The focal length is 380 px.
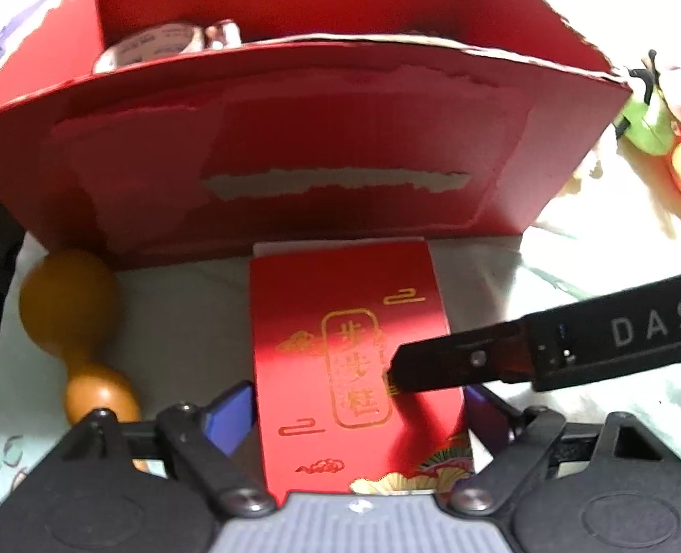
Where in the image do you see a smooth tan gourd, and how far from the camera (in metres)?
(73, 328), 0.145 metres

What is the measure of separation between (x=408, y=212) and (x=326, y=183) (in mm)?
49

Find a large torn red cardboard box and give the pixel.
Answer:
(300, 157)

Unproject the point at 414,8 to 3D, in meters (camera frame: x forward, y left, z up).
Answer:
(0.254, -0.056, 0.220)

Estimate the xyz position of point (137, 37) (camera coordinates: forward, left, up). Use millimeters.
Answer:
(226, 159, 187)

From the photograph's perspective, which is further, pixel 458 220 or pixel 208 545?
pixel 458 220

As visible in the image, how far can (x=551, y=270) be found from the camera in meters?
0.21

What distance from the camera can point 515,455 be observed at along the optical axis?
7.1cm

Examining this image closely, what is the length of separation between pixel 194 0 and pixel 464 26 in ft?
0.70

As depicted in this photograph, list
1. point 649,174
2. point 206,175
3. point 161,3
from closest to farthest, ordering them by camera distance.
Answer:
point 206,175
point 161,3
point 649,174

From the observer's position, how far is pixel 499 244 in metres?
0.21

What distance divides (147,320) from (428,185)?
0.15 meters

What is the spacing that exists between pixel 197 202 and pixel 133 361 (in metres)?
0.09

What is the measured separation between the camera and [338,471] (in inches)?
4.55

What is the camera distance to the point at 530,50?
18.0 centimetres

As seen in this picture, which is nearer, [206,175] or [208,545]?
[208,545]

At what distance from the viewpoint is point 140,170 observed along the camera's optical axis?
0.13 m

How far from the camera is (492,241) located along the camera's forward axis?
21.5 centimetres

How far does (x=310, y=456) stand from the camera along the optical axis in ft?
0.39
